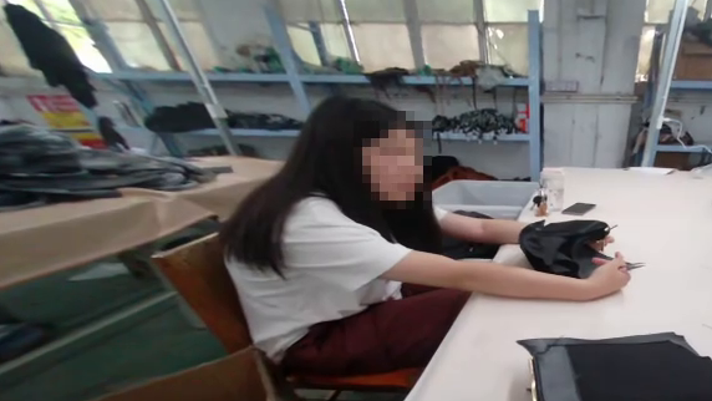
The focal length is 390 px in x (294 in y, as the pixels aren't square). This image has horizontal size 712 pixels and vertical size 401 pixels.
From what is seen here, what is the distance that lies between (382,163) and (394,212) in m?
0.118

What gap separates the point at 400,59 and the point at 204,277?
11.967ft

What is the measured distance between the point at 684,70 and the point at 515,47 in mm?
1487

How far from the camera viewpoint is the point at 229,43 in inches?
175.16

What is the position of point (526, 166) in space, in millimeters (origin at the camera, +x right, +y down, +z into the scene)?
(1391, -487, 3457)

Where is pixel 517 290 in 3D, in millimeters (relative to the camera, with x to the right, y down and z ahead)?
(240, 182, 610)

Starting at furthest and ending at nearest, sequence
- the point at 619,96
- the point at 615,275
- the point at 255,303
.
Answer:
1. the point at 619,96
2. the point at 255,303
3. the point at 615,275

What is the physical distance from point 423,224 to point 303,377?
573 millimetres

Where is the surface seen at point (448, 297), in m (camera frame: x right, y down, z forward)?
(0.167, 0.265, 0.844)

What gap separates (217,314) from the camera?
3.426ft

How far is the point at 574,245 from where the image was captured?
720 millimetres

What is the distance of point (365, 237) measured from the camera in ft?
2.484

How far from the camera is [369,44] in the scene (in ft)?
14.032

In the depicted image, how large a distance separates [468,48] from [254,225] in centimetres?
370.0

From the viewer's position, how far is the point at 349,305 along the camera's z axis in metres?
0.884

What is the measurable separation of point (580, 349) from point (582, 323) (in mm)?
130

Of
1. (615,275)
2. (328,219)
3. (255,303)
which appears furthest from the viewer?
(255,303)

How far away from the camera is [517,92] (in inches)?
144.12

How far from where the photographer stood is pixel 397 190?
84.1 centimetres

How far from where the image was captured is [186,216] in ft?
7.425

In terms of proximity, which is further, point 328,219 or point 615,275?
point 328,219

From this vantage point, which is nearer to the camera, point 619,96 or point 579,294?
point 579,294
